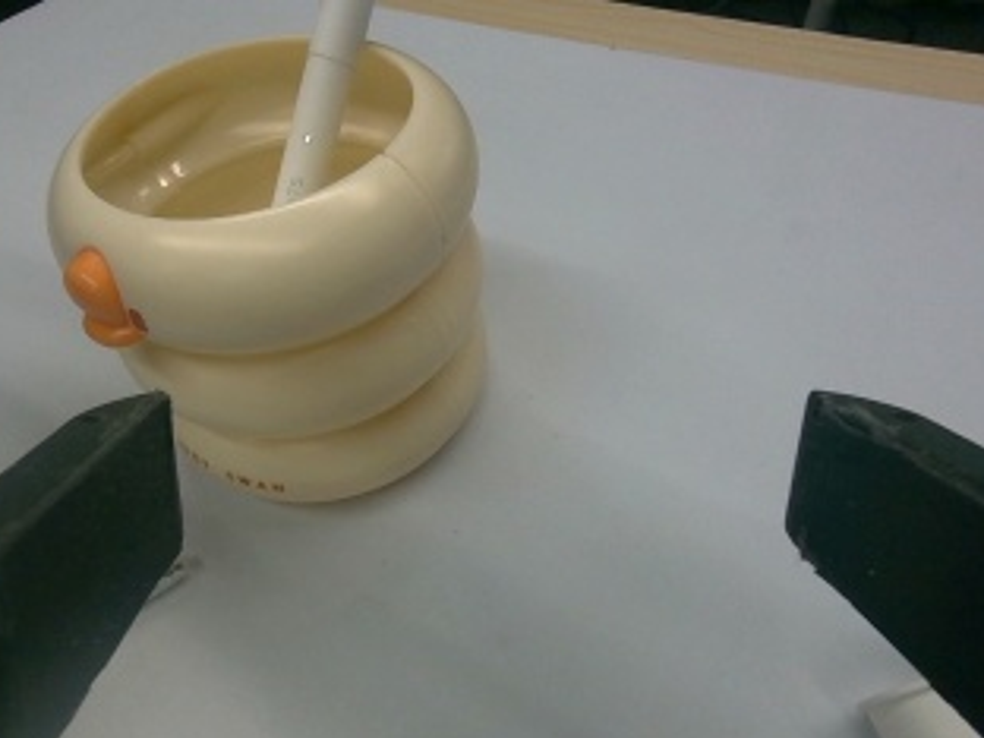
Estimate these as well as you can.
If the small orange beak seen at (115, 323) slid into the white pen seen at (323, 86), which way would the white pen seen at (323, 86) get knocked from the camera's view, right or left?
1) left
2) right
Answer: 2
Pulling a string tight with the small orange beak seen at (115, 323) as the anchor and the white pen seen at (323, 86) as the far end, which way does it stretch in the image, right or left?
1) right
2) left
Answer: 1
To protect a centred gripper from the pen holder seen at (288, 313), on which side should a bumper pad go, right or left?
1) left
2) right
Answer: 1
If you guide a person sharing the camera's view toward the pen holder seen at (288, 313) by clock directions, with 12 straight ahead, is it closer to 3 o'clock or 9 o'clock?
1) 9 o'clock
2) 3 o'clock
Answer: 1
